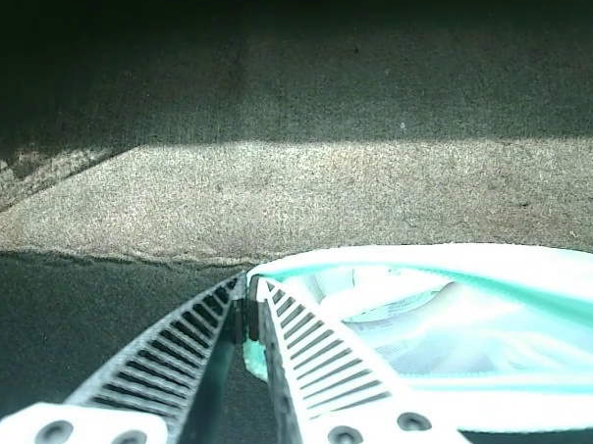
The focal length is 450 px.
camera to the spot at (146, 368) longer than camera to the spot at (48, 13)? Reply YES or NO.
NO
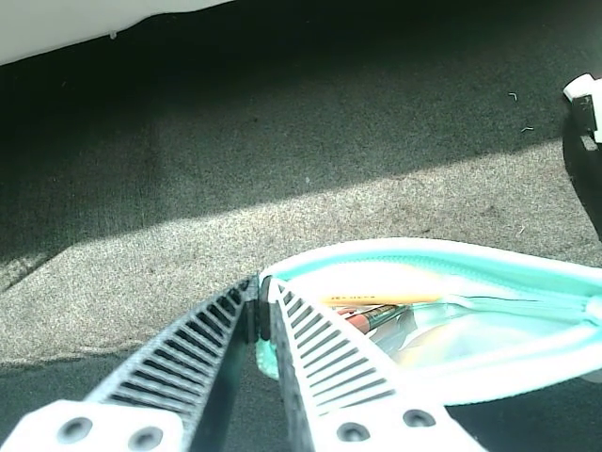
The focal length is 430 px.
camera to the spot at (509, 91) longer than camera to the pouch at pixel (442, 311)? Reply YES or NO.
YES
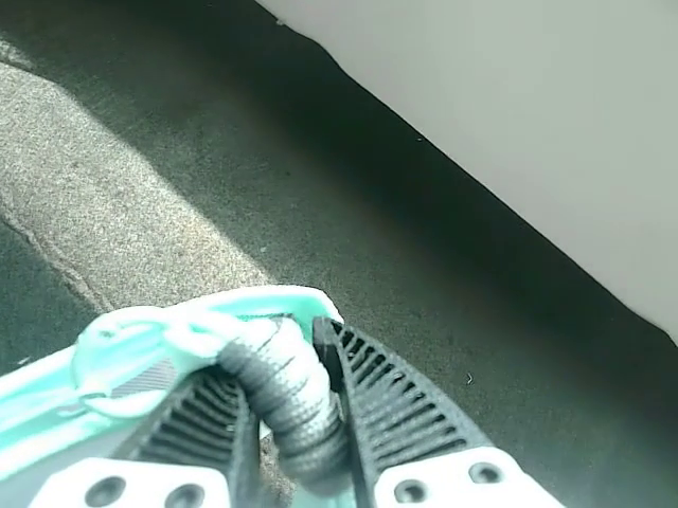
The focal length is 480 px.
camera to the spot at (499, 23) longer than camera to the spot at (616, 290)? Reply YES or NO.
NO
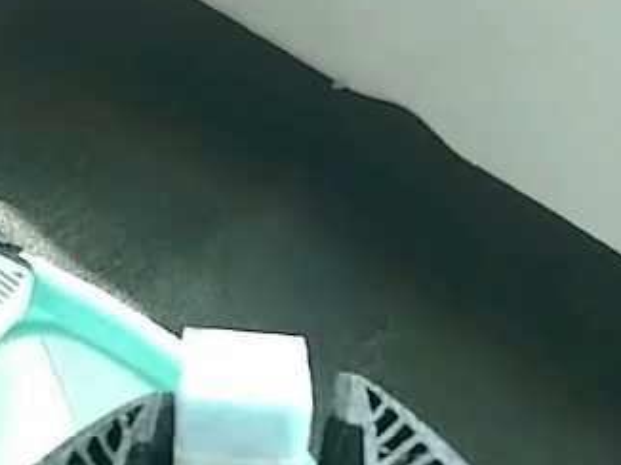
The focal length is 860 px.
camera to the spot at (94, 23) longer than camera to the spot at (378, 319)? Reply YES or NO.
YES
